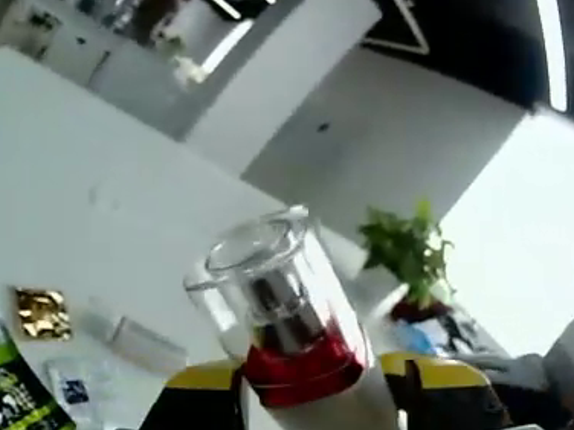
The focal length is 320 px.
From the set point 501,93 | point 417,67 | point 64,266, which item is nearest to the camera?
point 64,266

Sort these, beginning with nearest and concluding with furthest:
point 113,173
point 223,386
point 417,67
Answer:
point 223,386 → point 113,173 → point 417,67

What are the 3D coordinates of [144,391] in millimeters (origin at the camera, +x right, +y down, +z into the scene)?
(-143, 168, 259)

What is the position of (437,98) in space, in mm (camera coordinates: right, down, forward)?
(1361, -1089, 2614)

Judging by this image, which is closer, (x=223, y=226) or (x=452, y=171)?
(x=223, y=226)

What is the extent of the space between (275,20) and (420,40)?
1.416 m

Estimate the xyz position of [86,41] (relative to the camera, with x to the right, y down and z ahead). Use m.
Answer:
(-1.313, -1.103, 1.561)

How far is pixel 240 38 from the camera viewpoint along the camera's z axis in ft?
8.700

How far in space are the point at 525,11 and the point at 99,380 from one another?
2.909m

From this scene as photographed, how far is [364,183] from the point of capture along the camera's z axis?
281.5cm

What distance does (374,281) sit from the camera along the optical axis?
3.243 ft

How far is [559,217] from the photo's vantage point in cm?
170.0

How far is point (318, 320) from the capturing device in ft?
0.284

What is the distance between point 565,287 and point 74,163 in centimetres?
253.7

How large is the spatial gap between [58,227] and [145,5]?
392.7cm

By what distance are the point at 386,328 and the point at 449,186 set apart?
1.832m

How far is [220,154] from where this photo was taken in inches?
114.90

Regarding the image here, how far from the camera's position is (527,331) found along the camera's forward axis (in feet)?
5.358

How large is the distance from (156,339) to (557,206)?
2.525 m

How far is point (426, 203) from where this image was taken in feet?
3.508

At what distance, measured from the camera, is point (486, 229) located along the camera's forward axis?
2.057 m

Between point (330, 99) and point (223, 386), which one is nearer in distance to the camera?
point (223, 386)

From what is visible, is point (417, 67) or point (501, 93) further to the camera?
point (417, 67)
